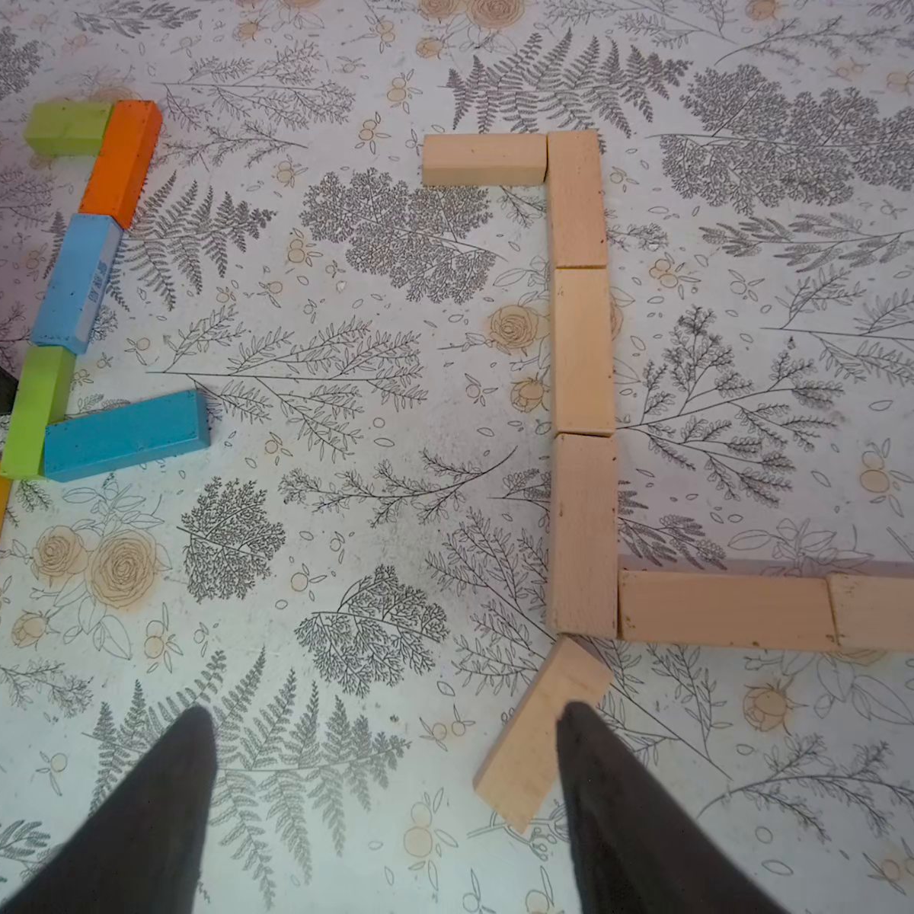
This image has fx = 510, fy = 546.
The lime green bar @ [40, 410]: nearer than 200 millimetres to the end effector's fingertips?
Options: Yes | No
No
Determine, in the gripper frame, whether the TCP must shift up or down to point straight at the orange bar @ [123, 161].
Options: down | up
up
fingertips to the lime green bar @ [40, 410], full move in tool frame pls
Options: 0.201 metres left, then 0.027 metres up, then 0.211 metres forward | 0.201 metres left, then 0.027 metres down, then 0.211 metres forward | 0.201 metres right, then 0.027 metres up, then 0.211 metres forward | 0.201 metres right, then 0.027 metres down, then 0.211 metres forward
0.201 metres left, then 0.027 metres down, then 0.211 metres forward
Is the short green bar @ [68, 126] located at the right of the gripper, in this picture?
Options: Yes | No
No
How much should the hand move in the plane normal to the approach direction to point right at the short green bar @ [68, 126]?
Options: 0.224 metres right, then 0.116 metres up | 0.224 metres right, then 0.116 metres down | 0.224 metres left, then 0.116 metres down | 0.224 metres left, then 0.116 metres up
0.224 metres left, then 0.116 metres up
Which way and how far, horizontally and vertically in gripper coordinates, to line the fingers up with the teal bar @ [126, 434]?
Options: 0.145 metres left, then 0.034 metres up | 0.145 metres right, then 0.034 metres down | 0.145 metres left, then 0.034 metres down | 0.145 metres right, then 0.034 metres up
0.145 metres left, then 0.034 metres down
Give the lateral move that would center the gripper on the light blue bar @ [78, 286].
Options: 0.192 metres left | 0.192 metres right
0.192 metres left
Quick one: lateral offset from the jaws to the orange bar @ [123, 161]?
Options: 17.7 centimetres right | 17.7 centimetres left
17.7 centimetres left
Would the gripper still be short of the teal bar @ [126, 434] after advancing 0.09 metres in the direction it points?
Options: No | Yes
Yes
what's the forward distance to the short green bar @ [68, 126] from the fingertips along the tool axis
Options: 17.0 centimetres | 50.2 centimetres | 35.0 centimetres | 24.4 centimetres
35.0 centimetres
